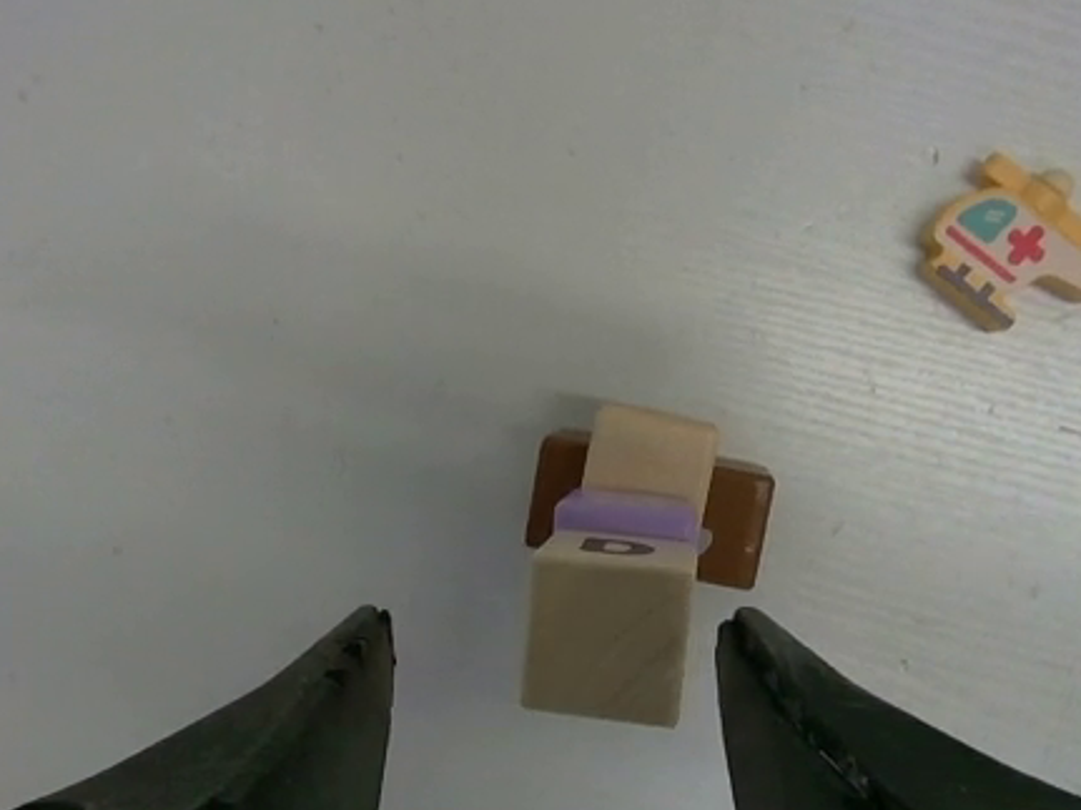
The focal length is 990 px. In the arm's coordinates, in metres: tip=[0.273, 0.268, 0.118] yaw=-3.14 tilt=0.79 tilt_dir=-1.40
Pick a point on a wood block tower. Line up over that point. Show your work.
Wood block tower: pixel (613, 593)
Spot straight below the gripper: (586, 586)
Gap right in the picture: about 0.005 m
Gap up in the picture: about -0.001 m
Picture right, in the arm's axes = (cos(yaw), sin(yaw)) = (cos(-3.14), sin(-3.14)) = (-1.000, -0.002)
Picture up, in the arm's axes = (-sin(yaw), cos(yaw)) = (0.002, -1.000)
Move = gap right * picture right + gap up * picture up = 0.005 * (-1.000, -0.002) + (-0.001) * (0.002, -1.000) = (-0.005, 0.001) m
New position = tip + move = (0.273, 0.268) + (-0.005, 0.001) = (0.268, 0.269) m
Length of the move = sqrt((-0.005)^2 + 0.001^2) = 0.005 m
Lined up already (within 0.02 m)? 0.005 < 0.02, so yes
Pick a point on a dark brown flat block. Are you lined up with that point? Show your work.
Dark brown flat block: pixel (746, 522)
Spot straight below the gripper: (586, 586)
Gap right in the picture: about 0.030 m
Gap up in the picture: about 0.004 m
Picture right, in the arm's axes = (cos(yaw), sin(yaw)) = (cos(-3.14), sin(-3.14)) = (-1.000, -0.002)
Picture up, in the arm's axes = (-sin(yaw), cos(yaw)) = (0.002, -1.000)
Move = gap right * picture right + gap up * picture up = 0.030 * (-1.000, -0.002) + 0.004 * (0.002, -1.000) = (-0.030, -0.004) m
New position = tip + move = (0.273, 0.268) + (-0.030, -0.004) = (0.243, 0.264) m
Length of the move = sqrt((-0.030)^2 + (-0.004)^2) = 0.030 m
Lined up (within 0.02 m)? 0.030 >= 0.02, so no
